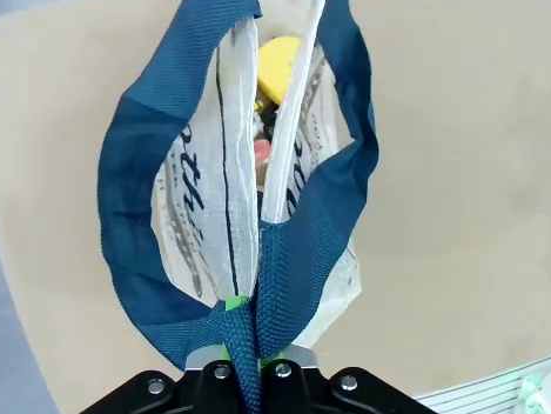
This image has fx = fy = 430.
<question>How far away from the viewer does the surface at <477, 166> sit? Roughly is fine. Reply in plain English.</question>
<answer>Around 50 cm.</answer>
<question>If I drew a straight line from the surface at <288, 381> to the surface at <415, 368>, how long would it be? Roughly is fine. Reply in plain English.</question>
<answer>That's roughly 55 cm.</answer>
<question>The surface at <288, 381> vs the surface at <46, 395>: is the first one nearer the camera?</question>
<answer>Yes.</answer>
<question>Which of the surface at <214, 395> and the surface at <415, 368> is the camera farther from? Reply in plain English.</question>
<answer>The surface at <415, 368>, it's more distant.</answer>
